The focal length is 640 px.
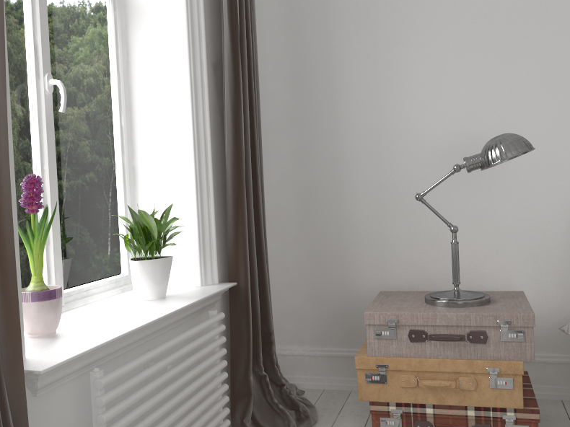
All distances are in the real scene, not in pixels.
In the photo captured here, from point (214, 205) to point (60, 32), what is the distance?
36.5 inches

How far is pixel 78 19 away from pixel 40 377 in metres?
1.48

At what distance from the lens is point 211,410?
2391 millimetres

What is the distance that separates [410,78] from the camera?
126 inches

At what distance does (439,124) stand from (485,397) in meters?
1.34

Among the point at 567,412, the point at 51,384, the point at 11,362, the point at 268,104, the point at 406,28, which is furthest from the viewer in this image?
the point at 268,104

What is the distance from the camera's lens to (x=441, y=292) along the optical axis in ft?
9.13

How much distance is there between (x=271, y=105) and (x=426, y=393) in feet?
5.49

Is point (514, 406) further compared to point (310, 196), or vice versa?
point (310, 196)

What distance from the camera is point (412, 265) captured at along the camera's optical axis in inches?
128

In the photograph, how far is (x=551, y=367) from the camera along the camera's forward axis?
3.10 metres

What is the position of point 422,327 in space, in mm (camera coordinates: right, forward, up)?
(545, 2557, -454)

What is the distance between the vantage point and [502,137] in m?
2.59

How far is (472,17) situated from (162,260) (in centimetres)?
192

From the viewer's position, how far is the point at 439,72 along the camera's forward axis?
125 inches

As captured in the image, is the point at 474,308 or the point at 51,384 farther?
the point at 474,308

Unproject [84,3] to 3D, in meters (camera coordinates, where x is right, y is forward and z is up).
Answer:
(-0.79, 2.49, 0.82)

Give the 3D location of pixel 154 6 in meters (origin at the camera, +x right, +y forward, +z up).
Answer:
(-0.55, 2.67, 0.87)

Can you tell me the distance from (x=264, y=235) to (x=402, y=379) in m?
0.94

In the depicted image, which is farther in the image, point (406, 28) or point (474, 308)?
point (406, 28)

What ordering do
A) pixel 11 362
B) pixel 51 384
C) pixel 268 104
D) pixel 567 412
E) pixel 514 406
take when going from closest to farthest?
pixel 11 362
pixel 51 384
pixel 514 406
pixel 567 412
pixel 268 104

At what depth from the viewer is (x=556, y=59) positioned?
3.02 m

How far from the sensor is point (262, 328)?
296 cm
